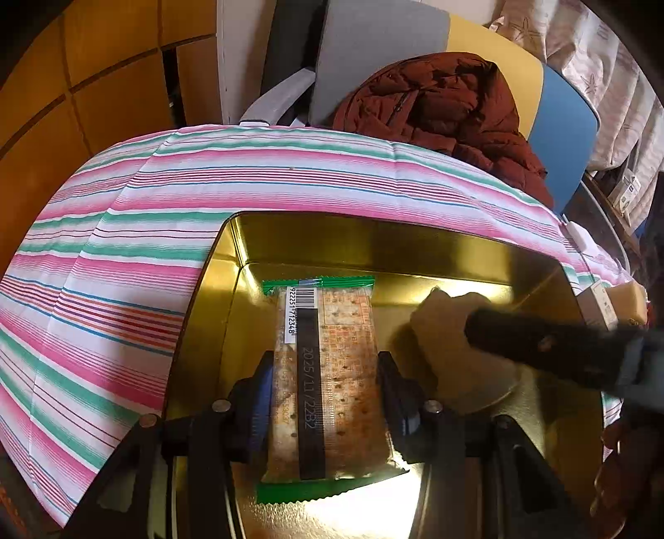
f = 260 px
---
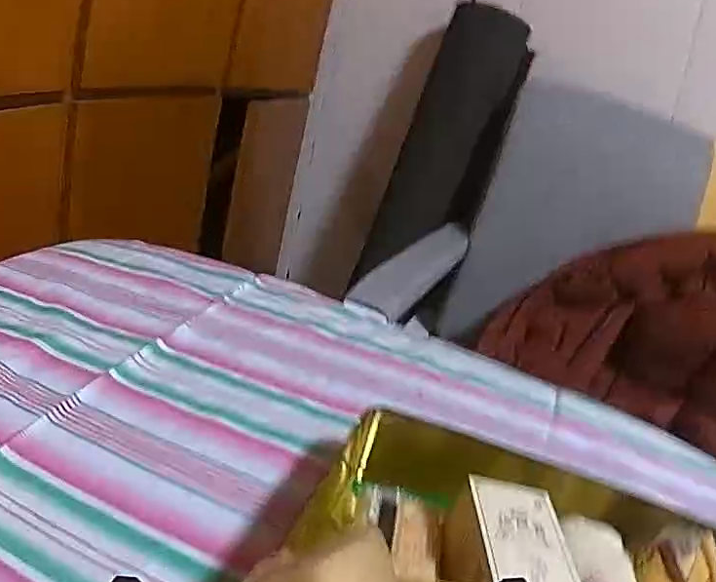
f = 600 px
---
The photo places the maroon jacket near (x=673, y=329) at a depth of 88.8 centimeters.
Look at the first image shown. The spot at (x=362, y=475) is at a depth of 7.7 centimeters.
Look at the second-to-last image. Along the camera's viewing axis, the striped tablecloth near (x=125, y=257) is 17.6 centimeters out.
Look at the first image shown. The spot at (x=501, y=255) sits 16.4 centimeters from the camera.
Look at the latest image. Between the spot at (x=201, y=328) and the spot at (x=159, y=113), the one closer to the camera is the spot at (x=201, y=328).
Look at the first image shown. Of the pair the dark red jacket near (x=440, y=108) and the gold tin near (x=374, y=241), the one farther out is the dark red jacket.
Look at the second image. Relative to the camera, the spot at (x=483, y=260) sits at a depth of 107.9 centimeters.
